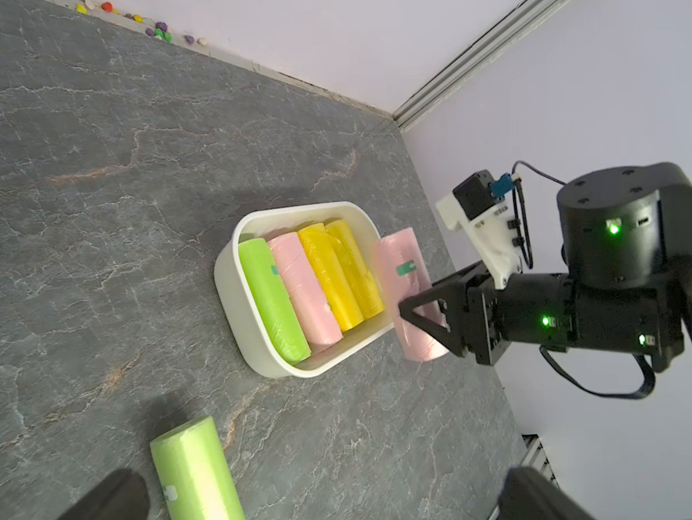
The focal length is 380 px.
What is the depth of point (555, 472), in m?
0.775
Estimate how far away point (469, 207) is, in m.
0.316
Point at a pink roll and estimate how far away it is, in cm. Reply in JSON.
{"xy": [318, 323], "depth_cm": 40.8}
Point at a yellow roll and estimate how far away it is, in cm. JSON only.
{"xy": [318, 243], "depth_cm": 44.4}
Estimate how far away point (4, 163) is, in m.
0.309
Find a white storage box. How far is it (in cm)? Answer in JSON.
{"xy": [265, 224], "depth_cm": 39.7}
